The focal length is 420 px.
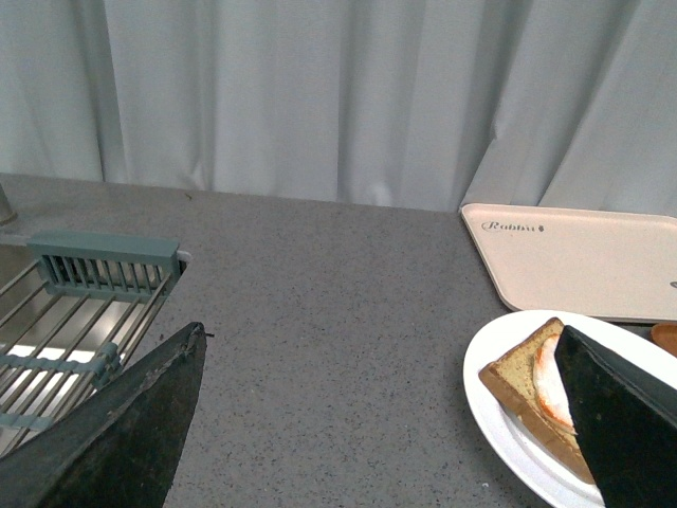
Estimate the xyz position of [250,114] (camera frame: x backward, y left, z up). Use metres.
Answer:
(-0.630, 0.132, 0.217)

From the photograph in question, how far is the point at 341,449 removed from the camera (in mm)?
333

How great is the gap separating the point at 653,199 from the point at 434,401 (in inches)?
22.46

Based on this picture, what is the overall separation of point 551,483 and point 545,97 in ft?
1.652

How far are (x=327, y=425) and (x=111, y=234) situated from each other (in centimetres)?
43.2

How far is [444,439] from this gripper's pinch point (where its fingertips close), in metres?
0.289

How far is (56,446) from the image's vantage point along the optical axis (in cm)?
6.2

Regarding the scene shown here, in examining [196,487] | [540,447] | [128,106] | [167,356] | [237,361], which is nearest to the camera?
[167,356]

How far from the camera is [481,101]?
23.84 inches

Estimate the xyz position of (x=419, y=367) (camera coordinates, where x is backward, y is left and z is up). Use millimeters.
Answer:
(-412, -79, -105)

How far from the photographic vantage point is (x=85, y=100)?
63.7 centimetres

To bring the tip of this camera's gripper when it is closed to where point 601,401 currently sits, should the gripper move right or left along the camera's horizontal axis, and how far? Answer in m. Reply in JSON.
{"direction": "right", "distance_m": 0.041}

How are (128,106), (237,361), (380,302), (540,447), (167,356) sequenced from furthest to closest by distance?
1. (128,106)
2. (380,302)
3. (237,361)
4. (540,447)
5. (167,356)

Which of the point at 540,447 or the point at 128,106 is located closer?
the point at 540,447

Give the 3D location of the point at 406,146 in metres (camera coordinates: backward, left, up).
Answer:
(-0.641, -0.104, 0.172)

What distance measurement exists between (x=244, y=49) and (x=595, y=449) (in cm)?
61.9

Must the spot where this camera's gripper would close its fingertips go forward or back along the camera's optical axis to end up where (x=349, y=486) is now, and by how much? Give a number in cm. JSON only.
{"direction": "forward", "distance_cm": 20.7}

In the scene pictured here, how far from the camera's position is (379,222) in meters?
0.667

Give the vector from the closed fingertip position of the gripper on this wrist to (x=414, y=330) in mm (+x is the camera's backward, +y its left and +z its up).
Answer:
(-356, -72, -58)

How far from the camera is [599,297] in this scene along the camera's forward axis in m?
0.533

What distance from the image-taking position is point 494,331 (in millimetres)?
412

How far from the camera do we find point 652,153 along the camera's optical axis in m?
0.636

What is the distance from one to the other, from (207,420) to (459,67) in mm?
531

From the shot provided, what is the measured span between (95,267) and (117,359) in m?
0.170

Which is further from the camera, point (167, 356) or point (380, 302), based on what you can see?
point (380, 302)

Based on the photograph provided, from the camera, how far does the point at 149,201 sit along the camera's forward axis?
2.220 ft
